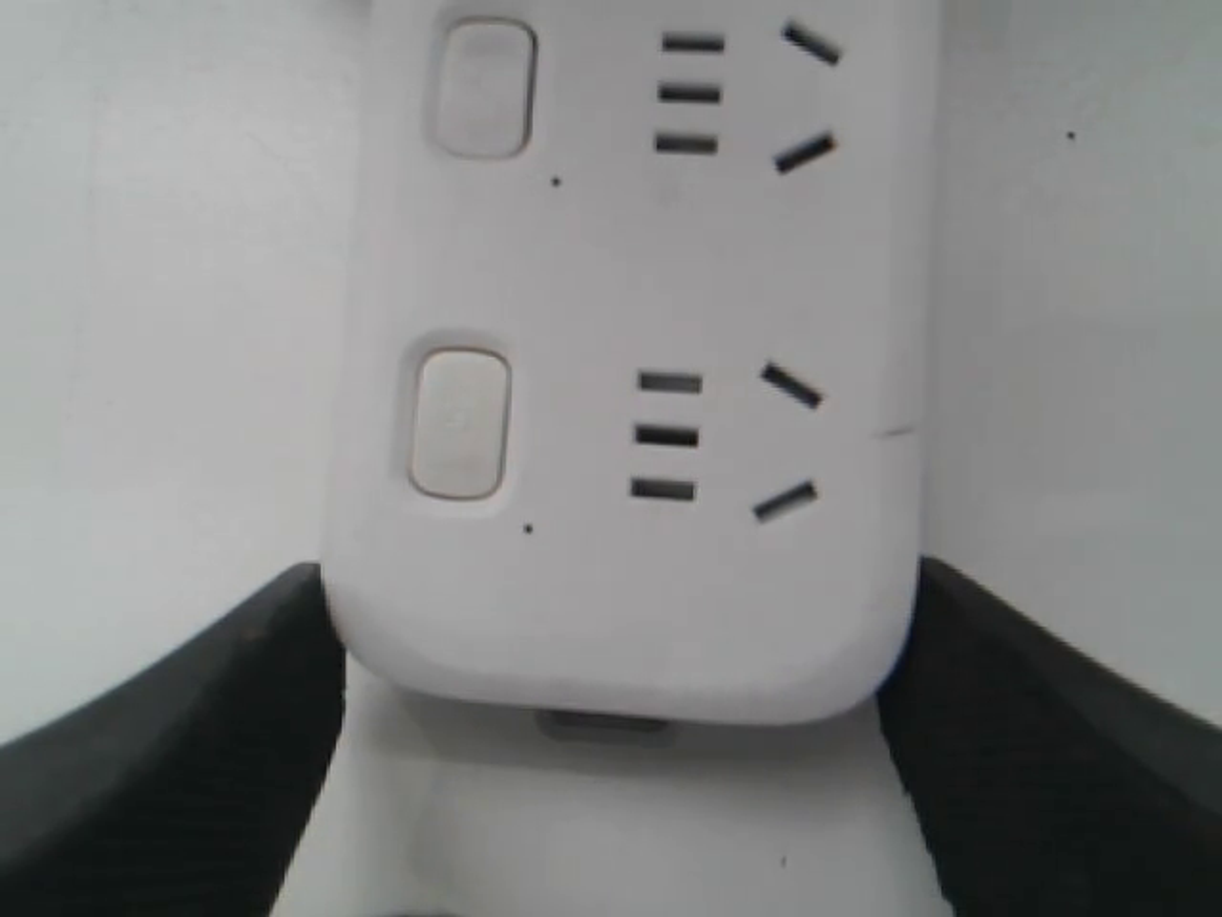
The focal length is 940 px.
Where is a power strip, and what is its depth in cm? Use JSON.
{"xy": [625, 486], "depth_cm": 11.0}
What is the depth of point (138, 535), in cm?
14.2
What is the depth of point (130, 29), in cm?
15.0
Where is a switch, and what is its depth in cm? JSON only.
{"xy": [485, 81], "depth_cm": 11.8}
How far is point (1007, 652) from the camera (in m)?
0.09
